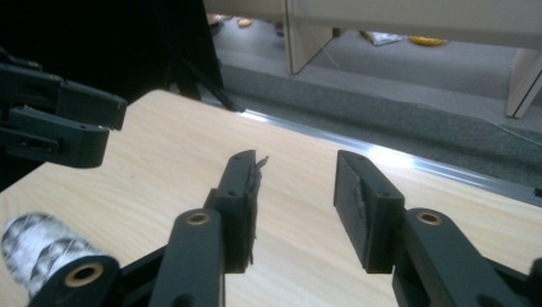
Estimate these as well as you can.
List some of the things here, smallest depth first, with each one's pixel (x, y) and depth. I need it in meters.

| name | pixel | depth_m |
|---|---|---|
| white patterned cylinder | [35, 247] | 0.144 |
| yellow object | [423, 41] | 1.861 |
| yellow object | [244, 22] | 2.478 |

